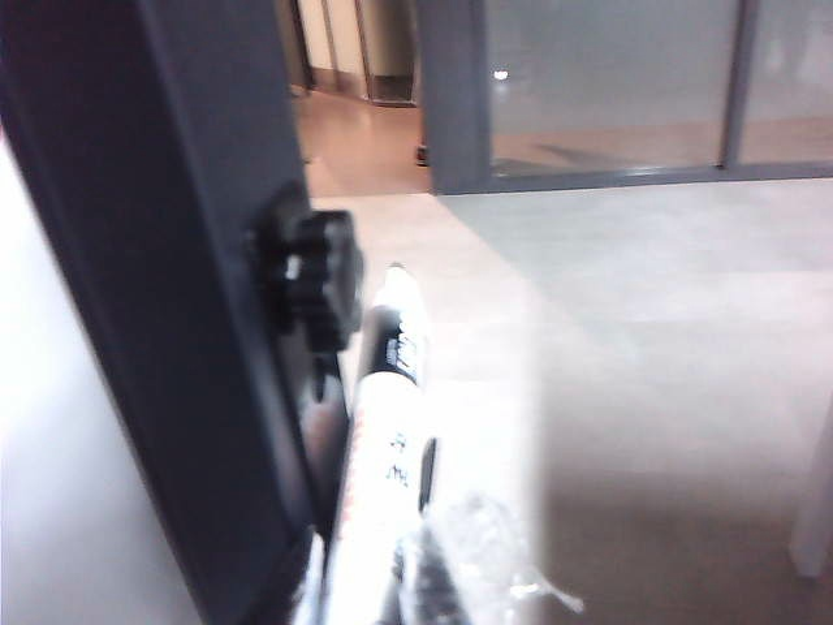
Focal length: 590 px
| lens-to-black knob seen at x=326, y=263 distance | 9.2cm |
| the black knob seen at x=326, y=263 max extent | 2.3cm |
